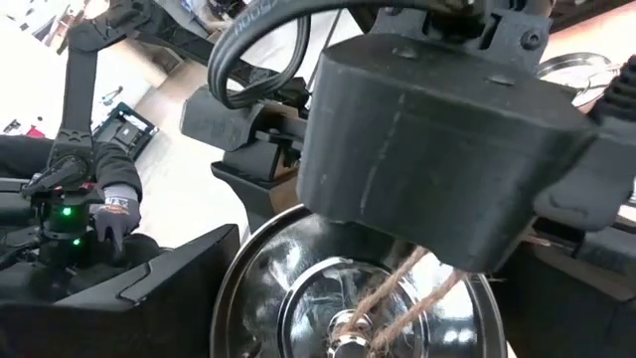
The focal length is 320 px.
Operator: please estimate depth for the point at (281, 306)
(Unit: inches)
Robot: The camera is 3.7 inches from the point at (281, 306).
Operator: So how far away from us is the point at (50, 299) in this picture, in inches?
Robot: Maybe 18.3 inches.
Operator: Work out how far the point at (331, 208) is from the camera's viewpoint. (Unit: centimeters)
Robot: Close to 6.4 centimeters.
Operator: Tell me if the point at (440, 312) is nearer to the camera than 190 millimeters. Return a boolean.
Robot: true
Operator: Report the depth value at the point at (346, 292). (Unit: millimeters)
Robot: Around 91 millimeters.
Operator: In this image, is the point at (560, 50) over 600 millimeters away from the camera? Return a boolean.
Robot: false
